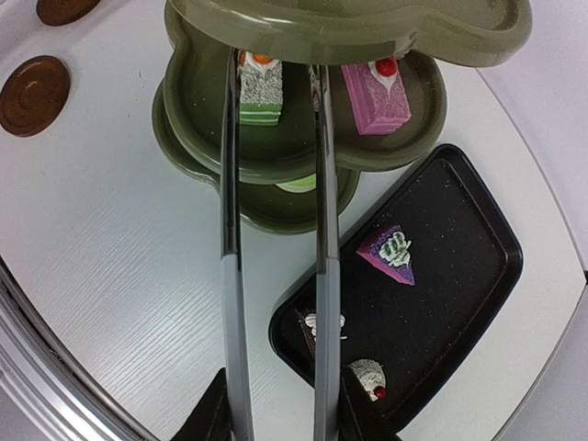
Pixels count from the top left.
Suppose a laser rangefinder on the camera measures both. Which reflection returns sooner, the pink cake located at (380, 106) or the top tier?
The top tier.
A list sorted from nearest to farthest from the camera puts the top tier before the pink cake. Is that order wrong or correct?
Correct.
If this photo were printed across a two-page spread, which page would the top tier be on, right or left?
Right.
